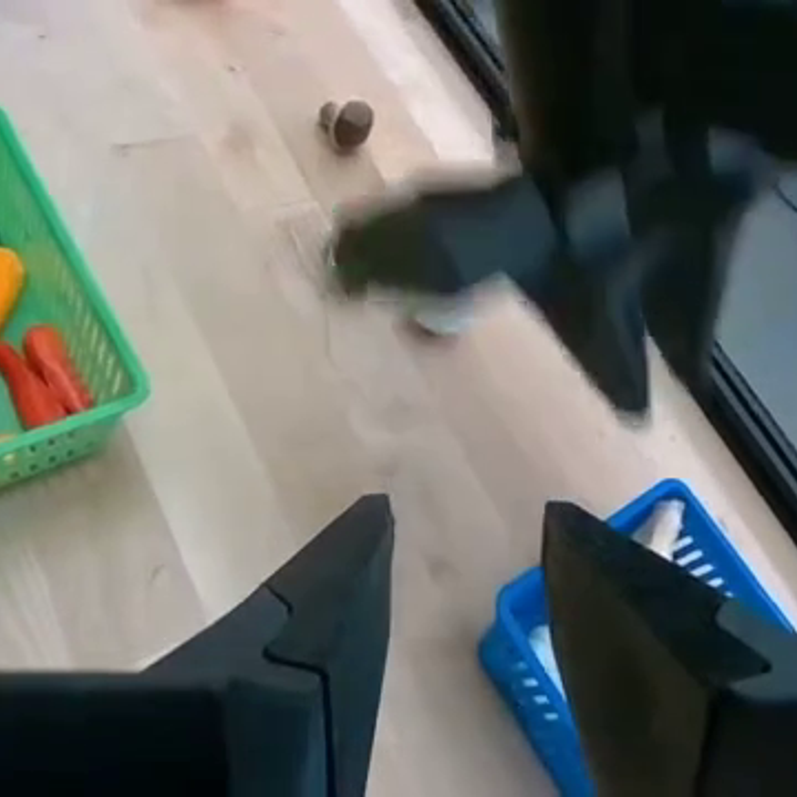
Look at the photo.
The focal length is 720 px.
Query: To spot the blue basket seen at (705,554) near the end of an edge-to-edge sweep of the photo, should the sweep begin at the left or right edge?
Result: Left.
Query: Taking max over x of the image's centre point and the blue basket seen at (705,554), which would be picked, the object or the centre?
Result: The object.
